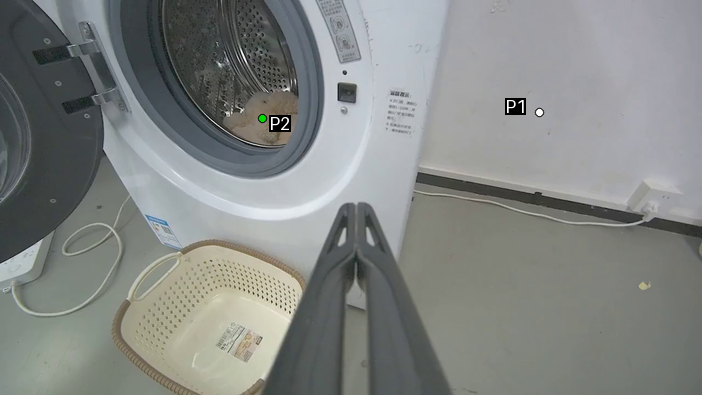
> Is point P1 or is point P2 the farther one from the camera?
point P1
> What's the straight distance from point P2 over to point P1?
72.0 cm
